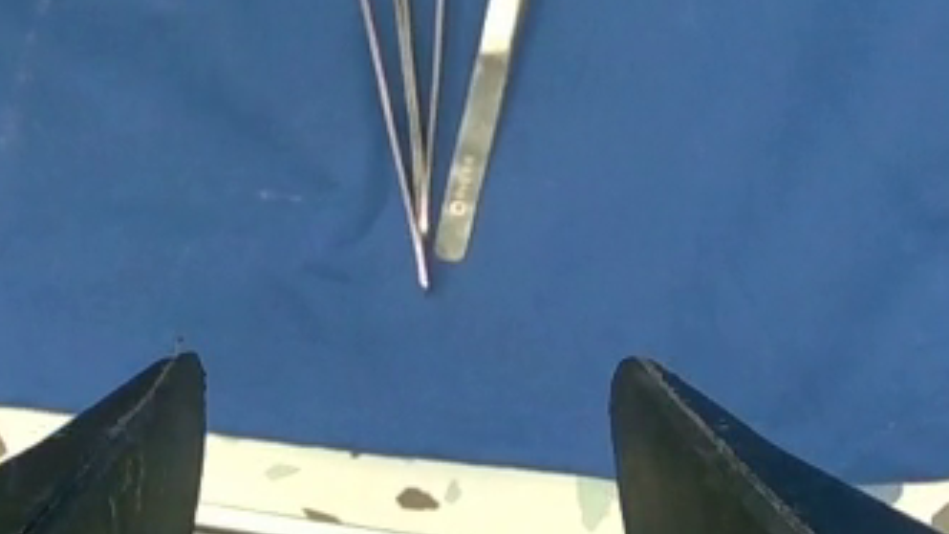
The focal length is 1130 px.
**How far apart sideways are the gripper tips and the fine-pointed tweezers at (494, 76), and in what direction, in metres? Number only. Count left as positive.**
-0.024

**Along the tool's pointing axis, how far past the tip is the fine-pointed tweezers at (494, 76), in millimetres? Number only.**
165

